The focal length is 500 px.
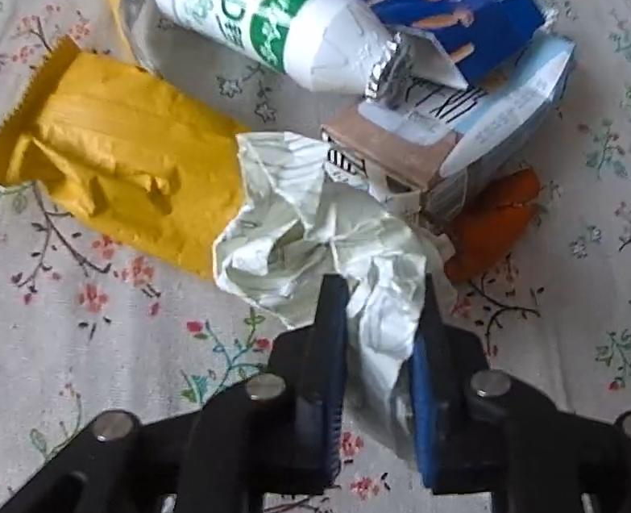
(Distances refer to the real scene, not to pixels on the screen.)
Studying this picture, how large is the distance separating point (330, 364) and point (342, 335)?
0.038 ft

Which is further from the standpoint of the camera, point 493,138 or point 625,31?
point 625,31

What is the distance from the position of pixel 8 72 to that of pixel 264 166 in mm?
141

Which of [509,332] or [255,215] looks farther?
[509,332]

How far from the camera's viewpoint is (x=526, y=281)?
7.77 inches

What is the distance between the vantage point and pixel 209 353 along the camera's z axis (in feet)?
0.540

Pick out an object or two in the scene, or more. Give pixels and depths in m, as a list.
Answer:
- yellow bag (112, 152): 0.161 m
- white bottle (264, 14): 0.156 m
- flattened carton (458, 136): 0.158 m
- crumpled pale wrapper (330, 224): 0.126 m

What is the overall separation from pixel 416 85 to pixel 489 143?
3.6 cm

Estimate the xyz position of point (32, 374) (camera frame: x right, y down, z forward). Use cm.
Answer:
(-9.8, 4.5, 15.0)

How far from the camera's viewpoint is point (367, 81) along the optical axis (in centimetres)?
15.4

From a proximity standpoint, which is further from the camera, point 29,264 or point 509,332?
point 509,332

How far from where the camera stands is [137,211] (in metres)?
0.161

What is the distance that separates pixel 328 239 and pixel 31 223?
116 mm

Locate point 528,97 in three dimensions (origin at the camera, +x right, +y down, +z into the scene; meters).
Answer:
(0.084, -0.061, 0.175)

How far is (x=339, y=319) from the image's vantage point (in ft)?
0.339

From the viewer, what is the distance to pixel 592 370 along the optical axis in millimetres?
190

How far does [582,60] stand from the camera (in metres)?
0.247

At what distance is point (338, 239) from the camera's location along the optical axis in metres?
0.125
